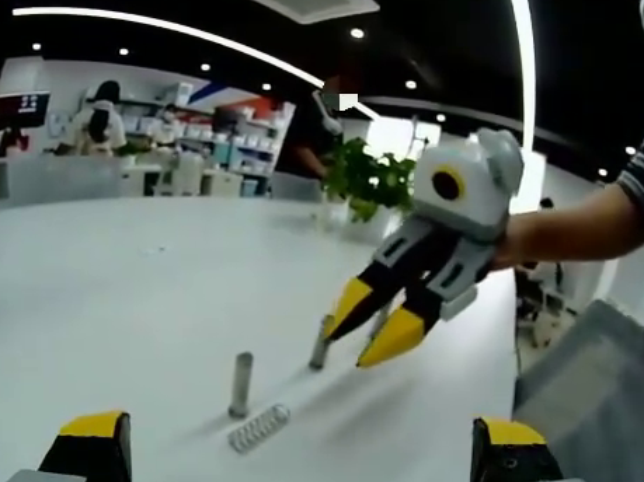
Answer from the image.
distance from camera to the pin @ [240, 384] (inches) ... 7.1
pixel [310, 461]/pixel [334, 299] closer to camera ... pixel [310, 461]
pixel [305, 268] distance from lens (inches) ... 22.3
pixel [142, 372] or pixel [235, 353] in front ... pixel [142, 372]
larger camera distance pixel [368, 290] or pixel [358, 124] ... pixel [358, 124]
